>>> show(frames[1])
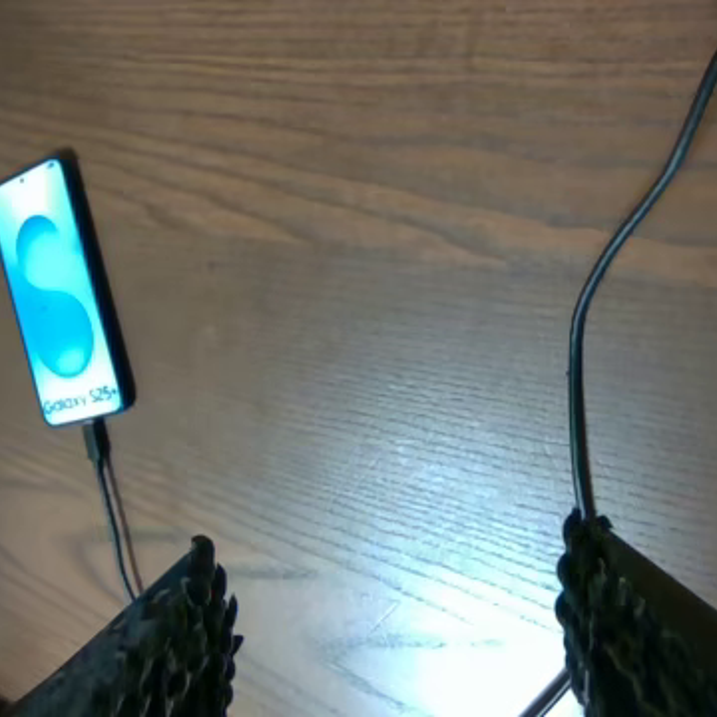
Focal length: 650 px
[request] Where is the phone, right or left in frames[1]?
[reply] Left
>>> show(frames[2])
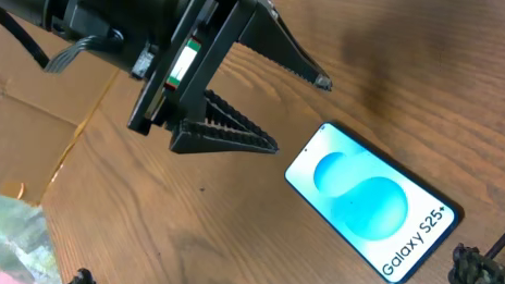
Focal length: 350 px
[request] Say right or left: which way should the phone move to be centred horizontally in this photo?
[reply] Left
